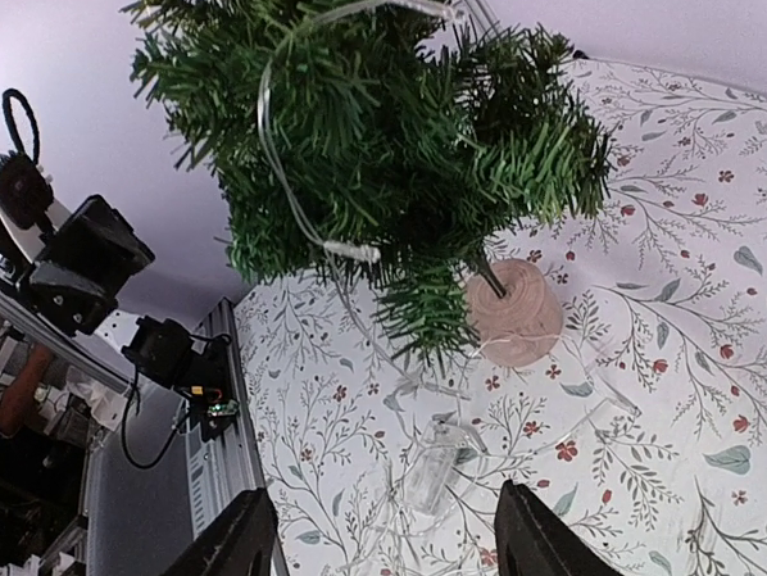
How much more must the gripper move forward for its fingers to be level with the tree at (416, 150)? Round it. 6 inches
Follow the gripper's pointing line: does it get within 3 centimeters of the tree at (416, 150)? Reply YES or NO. NO
